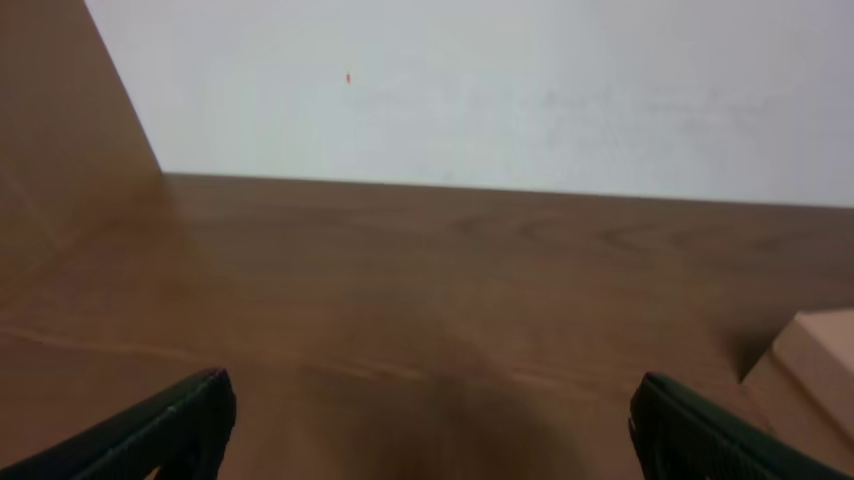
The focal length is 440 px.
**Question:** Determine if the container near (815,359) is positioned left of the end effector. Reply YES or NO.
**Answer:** NO.

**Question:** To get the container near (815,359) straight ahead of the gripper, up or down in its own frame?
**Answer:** down

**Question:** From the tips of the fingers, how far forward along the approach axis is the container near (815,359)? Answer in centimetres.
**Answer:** 18.8

